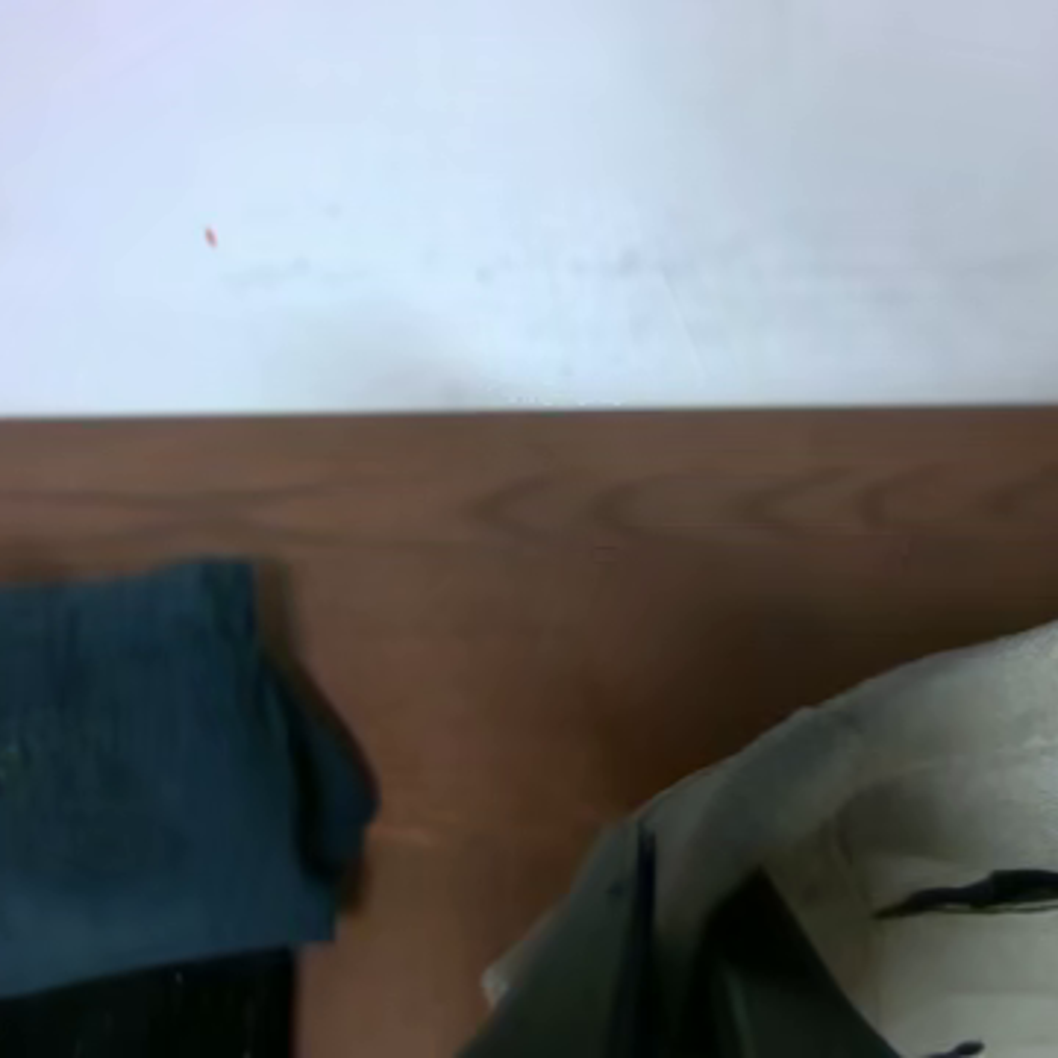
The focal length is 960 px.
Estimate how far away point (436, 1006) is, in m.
0.51
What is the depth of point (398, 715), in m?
0.61
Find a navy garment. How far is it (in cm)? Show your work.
Location: (48, 797)
Endpoints: (45, 590), (49, 987)
Apparent span = √((49 - 45)² + (987 - 590)²) = 397 px
Actual span ≈ 20.0 cm
Depth = focal length · actual span / apparent span = 960 · 20.0 / 397 = 48.4 cm
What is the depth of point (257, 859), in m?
0.46
